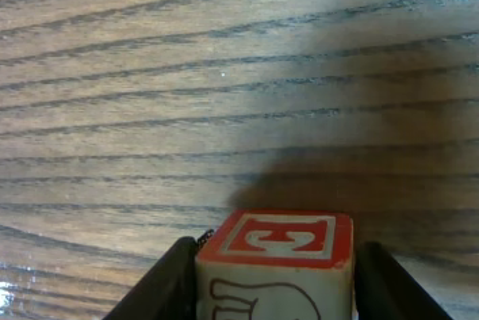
Input: Which way should you move, and how far in each direction, so you point directly at the cube at pixel (x=275, y=258)? Answer in a sentence.
Output: Depth aside, aligning with the cube at pixel (x=275, y=258) needs a move of 0.003 m left and 0.011 m up.
